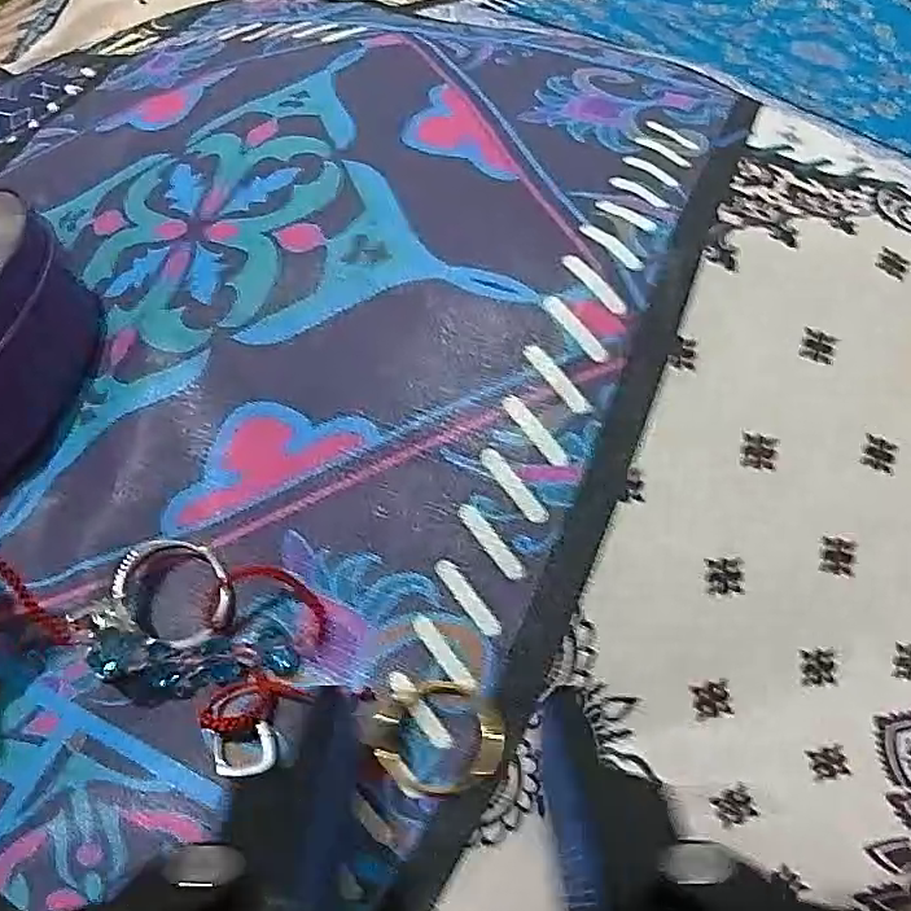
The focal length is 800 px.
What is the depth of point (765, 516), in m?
0.13
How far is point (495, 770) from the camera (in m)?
0.12
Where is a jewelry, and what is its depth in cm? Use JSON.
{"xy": [384, 727], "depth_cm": 12.5}
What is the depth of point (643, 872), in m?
0.08
